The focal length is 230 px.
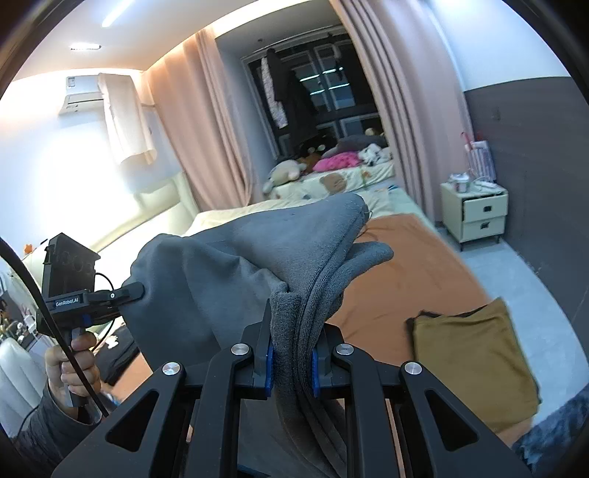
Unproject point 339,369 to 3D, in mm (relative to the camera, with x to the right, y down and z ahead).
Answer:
(17, 45, 76)

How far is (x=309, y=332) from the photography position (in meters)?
0.089

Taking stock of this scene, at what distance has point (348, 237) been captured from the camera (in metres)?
0.110

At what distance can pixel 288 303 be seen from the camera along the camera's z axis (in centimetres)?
9.1

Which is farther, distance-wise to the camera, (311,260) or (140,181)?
(140,181)

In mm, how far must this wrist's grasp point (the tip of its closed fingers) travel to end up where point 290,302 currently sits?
41

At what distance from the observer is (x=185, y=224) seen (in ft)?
6.300

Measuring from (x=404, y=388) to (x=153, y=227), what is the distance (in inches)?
74.22

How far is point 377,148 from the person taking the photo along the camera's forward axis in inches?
68.30

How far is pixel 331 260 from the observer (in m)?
0.101

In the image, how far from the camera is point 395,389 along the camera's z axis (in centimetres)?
6.5

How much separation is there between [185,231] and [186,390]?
206.2 centimetres

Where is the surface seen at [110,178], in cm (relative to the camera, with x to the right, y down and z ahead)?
(-130.2, -48.2, 125.5)

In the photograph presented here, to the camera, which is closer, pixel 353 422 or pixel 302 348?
pixel 353 422

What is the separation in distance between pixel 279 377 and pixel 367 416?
4.6cm

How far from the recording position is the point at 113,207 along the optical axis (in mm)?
1278

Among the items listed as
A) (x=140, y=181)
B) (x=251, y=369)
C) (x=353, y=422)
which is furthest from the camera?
(x=140, y=181)

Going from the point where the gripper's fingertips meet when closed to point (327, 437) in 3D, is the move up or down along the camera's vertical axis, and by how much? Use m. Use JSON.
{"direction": "down", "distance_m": 0.062}

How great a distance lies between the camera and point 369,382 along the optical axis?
6.3 cm

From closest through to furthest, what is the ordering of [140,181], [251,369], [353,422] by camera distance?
[353,422]
[251,369]
[140,181]

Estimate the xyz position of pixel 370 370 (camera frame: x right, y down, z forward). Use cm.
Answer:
(2.6, 4.3, 6.9)

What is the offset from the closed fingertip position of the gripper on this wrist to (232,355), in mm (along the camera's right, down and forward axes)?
(-24, 4, -51)

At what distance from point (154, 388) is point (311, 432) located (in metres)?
0.082

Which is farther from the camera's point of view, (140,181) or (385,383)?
(140,181)

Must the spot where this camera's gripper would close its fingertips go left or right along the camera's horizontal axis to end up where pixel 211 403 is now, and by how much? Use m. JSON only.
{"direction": "left", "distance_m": 0.026}

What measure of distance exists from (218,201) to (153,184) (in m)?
0.603

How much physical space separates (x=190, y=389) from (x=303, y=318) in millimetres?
53
